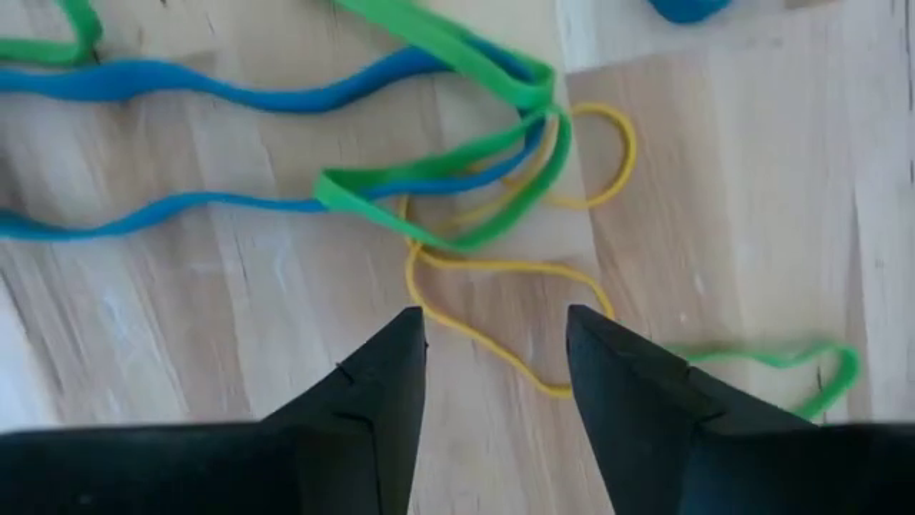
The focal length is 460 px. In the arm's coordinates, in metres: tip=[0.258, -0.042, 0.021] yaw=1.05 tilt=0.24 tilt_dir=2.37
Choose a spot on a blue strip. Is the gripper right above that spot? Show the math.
Blue strip: pixel (109, 83)
Going straight down, the gripper lands at: (483, 303)
Offset right in the picture ≈ -0.099 m
Offset up in the picture ≈ 0.062 m
Picture right, in the arm's axes = (cos(yaw), sin(yaw)) = (cos(1.05), sin(1.05)) = (0.498, 0.867)
Picture up, in the arm's axes = (-sin(yaw), cos(yaw)) = (-0.867, 0.498)
Move = offset right × picture right + offset up × picture up = -0.099 × (0.498, 0.867) + 0.062 × (-0.867, 0.498) = (-0.103, -0.055) m
Target = tip + move = (0.258, -0.042) + (-0.103, -0.055) = (0.155, -0.097) m
Distance to move = √((-0.103)² + (-0.055)²) = 0.117 m
Lined up (within 0.02 m)? 0.117 ≥ 0.02, so no
